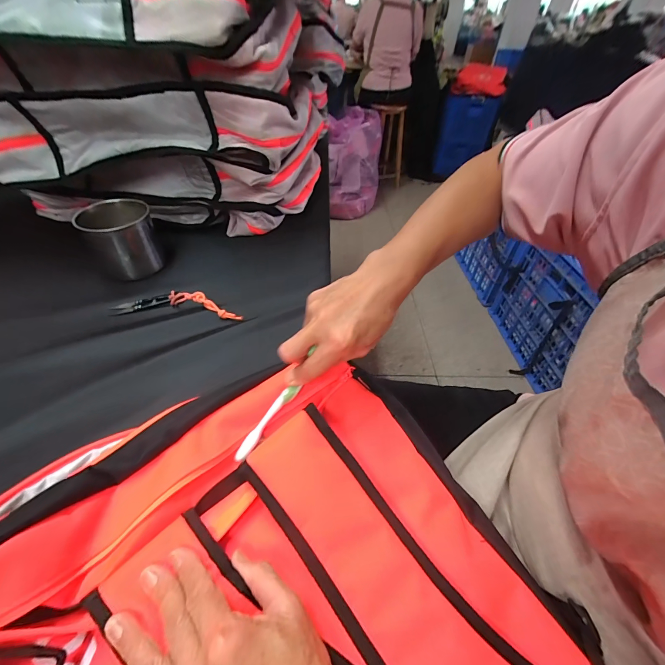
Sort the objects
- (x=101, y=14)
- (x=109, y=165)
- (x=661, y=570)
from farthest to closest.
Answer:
(x=109, y=165)
(x=101, y=14)
(x=661, y=570)

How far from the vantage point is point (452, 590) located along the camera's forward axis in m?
0.24

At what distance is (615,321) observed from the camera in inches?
9.16

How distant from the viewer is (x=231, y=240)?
605 millimetres

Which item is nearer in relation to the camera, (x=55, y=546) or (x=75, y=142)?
(x=55, y=546)

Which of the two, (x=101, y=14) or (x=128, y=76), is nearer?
(x=101, y=14)

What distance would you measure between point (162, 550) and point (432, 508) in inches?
8.90

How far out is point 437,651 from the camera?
222 millimetres

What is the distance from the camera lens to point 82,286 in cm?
50.2

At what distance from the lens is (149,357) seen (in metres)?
0.41

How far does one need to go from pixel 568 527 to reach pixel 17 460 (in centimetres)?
53.6

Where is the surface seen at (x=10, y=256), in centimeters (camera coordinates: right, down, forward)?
(-57.9, -13.7, 56.6)

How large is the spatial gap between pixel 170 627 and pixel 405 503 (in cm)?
19.1

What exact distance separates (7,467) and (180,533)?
0.21 m

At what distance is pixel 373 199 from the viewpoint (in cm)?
234.2

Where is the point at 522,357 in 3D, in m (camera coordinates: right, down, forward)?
(0.824, 0.107, 1.370)

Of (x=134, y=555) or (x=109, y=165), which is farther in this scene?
(x=109, y=165)

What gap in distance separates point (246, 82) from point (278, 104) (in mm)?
72

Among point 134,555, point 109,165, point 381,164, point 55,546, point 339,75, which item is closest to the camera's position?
point 55,546

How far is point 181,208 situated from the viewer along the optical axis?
0.59 m

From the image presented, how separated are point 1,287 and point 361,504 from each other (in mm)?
647

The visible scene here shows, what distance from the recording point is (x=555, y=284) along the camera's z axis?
1.19 m

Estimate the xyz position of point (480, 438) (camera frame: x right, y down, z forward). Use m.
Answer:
(0.193, 0.138, 0.410)
